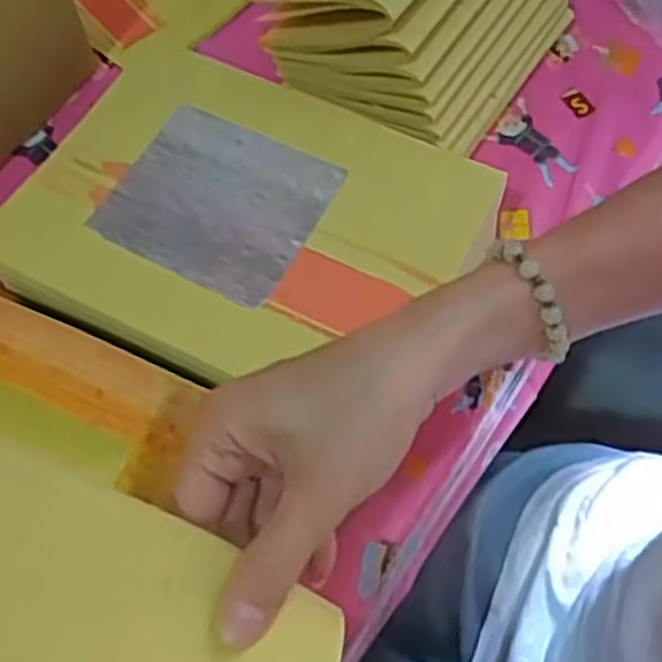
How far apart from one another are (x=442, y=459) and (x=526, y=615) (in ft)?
0.535

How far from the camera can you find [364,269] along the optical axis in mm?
424

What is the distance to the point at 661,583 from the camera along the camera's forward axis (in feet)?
1.541

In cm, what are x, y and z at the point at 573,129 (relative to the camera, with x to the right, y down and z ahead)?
(15.9, -13.1, 52.8)

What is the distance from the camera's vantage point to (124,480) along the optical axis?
414 millimetres

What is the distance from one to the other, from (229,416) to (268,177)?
0.558 feet

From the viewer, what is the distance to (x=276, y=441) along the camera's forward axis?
322mm

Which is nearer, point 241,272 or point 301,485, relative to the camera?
point 301,485

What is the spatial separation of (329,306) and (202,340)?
0.206 feet

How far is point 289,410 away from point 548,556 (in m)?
0.319

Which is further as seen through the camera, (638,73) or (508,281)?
(638,73)

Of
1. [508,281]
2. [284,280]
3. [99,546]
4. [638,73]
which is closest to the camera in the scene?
[99,546]

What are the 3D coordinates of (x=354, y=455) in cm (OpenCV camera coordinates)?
(0.9, 4.3, 30.6)

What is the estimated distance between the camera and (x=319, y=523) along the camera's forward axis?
31.0cm

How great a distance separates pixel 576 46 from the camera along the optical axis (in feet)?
1.818

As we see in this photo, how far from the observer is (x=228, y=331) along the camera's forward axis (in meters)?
0.416

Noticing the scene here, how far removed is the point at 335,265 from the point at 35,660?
0.701 feet

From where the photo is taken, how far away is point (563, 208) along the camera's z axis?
20.05 inches

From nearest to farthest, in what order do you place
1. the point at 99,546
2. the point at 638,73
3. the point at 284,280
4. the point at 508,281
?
the point at 99,546, the point at 508,281, the point at 284,280, the point at 638,73

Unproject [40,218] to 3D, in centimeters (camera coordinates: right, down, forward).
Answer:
(-14.9, -6.0, 44.8)

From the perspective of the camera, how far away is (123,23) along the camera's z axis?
1.926 feet

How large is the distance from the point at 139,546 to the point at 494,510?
1.152ft

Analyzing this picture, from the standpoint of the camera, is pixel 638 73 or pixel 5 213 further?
pixel 638 73
